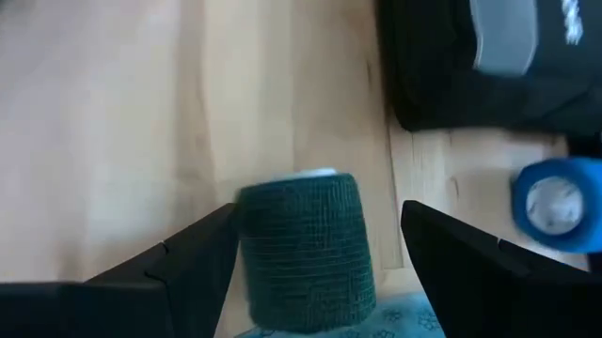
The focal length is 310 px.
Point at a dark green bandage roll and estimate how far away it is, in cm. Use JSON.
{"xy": [306, 238], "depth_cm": 10.3}
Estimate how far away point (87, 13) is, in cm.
14.0
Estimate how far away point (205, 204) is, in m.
0.14
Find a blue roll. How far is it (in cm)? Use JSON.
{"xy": [552, 204], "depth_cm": 15.5}
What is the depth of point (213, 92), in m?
0.15
